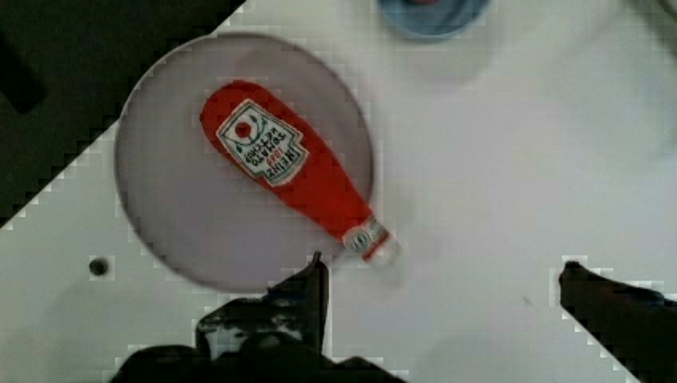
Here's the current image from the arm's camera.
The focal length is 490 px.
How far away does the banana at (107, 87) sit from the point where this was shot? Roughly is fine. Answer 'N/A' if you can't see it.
N/A
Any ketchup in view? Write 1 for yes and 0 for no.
1
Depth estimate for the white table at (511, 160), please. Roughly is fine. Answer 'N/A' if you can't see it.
Approximately 47 centimetres.
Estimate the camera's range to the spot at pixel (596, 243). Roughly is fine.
Approximately 47 centimetres.
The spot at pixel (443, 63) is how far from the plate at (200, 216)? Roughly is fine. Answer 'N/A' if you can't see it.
Approximately 27 centimetres.
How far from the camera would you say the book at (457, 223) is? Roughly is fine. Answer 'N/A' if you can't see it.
N/A
